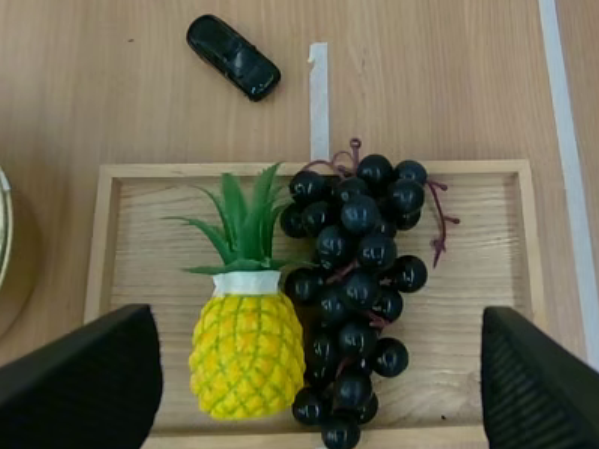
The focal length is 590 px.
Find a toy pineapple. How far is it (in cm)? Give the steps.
Pixel: (246, 361)
Edge pixels: (233, 177), (250, 417)
Span in the image = √((250 - 233)² + (417 - 177)²) = 241 px
Actual span ≈ 12.2 cm
Distance = focal length · actual span / span in the image = 590 · 12.2 / 241 = 29.9 cm
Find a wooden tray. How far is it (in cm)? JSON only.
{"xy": [490, 266], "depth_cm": 36.1}
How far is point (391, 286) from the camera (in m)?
0.32
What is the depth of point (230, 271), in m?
0.30
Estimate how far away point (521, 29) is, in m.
0.41
